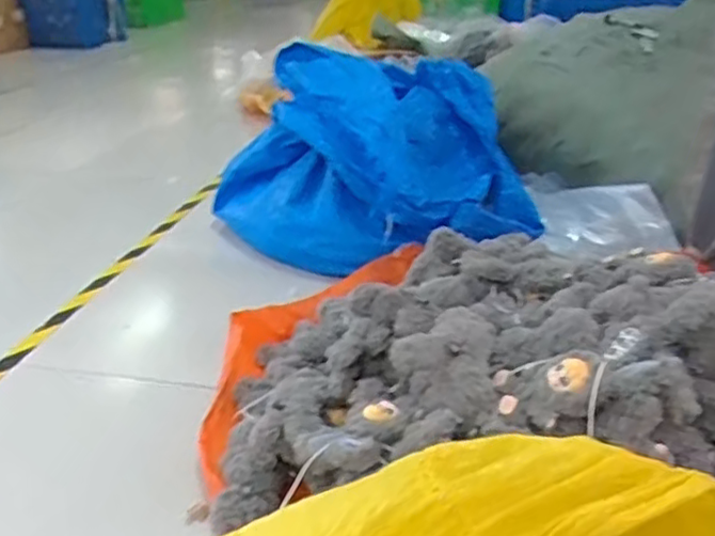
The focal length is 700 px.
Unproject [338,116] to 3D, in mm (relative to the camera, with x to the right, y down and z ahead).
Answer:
(-43, -349, 1621)

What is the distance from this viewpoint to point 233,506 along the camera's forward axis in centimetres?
99.8

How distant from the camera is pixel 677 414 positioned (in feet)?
2.78

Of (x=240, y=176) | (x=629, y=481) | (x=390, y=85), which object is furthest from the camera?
(x=240, y=176)

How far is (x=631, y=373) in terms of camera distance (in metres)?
0.88

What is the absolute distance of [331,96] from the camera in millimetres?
1646

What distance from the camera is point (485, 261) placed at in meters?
1.14

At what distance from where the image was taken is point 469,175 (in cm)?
178.4

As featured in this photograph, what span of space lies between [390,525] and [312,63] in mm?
1509

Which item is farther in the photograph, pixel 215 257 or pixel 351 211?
pixel 215 257

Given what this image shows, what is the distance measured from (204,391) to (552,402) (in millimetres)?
672

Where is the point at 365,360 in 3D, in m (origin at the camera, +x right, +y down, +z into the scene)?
(0.013, 0.146, 1.112)

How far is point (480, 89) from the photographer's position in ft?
5.42

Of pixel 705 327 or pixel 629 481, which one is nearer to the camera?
pixel 629 481

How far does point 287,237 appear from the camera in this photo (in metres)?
1.81

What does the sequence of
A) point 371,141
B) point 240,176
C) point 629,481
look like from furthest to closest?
point 240,176 > point 371,141 > point 629,481

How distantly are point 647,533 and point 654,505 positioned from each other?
0.03 metres

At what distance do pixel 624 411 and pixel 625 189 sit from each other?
3.448 ft

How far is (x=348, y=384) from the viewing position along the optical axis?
1078 millimetres

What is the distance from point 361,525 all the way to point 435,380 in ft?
1.84

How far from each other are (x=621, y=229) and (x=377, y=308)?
40.13 inches

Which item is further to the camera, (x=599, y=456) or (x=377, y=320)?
(x=377, y=320)

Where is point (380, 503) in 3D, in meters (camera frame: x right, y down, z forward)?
(0.014, 0.144, 0.428)
